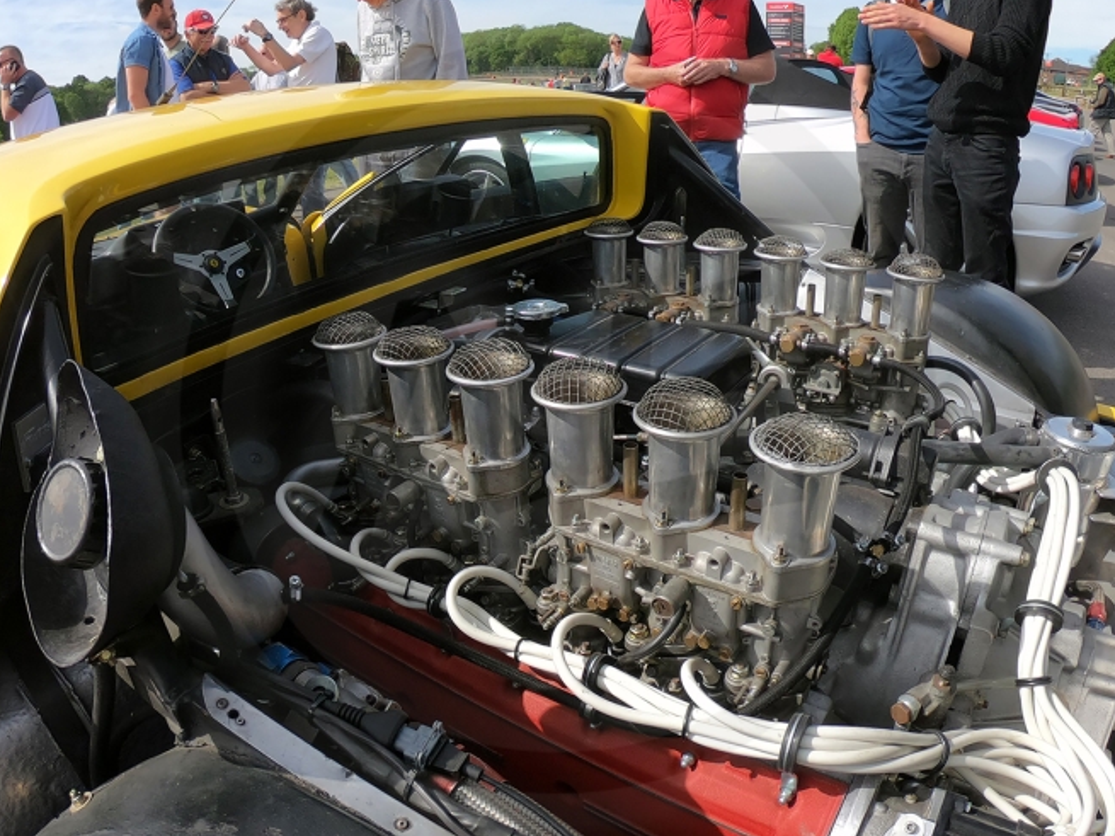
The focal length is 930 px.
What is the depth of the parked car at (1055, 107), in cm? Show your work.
Endpoints: (1031, 106), (1082, 118)
Real size ≈ 38.2 cm
Size in pixels = √((1082 - 1031)² + (118 - 106)²) = 52 px
Depth = focal length × real size / size in pixels = 930 × 38.2 / 52 = 683.2 cm
